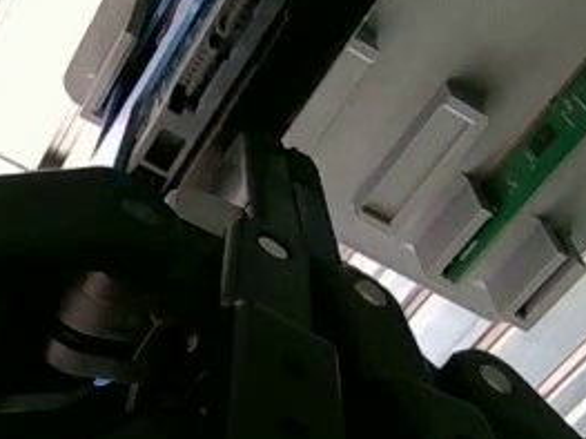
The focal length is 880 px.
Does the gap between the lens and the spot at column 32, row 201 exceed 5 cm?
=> yes
